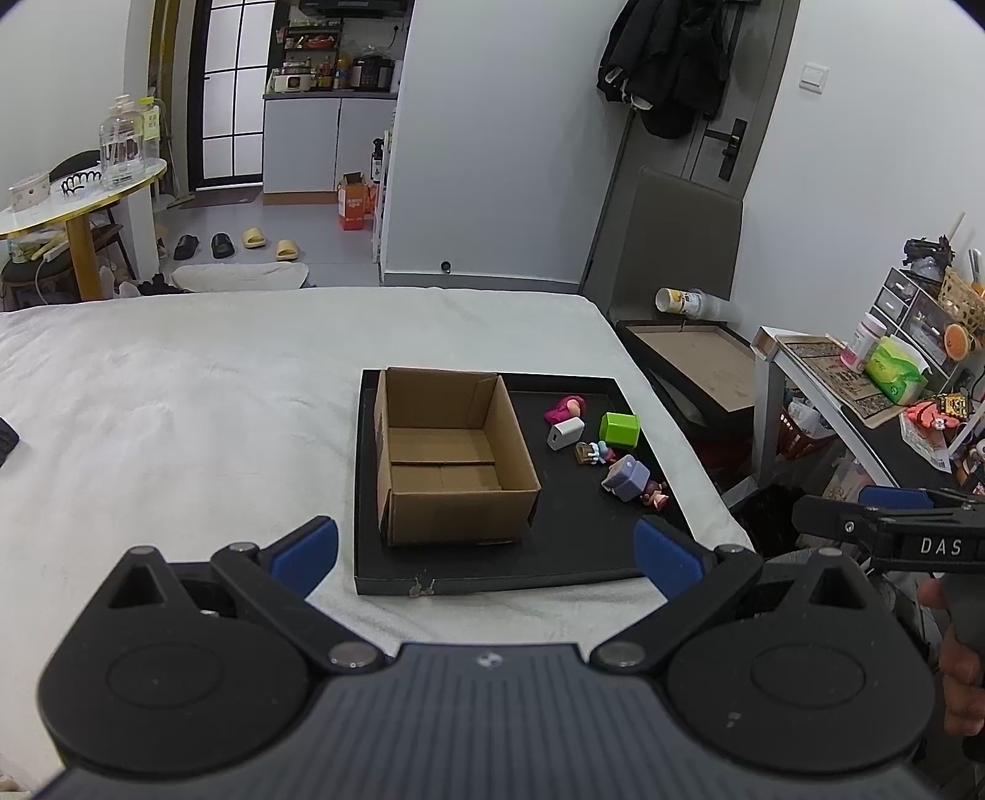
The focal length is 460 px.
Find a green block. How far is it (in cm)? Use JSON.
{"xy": [619, 428], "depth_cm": 58.4}
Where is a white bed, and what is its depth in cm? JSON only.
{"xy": [185, 400], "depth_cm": 53.7}
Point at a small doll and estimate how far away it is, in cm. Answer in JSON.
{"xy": [656, 494], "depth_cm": 53.2}
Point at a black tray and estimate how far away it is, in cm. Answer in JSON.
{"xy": [579, 554], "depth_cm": 47.3}
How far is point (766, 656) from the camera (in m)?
0.052
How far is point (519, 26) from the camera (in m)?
1.150
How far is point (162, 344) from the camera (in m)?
0.619
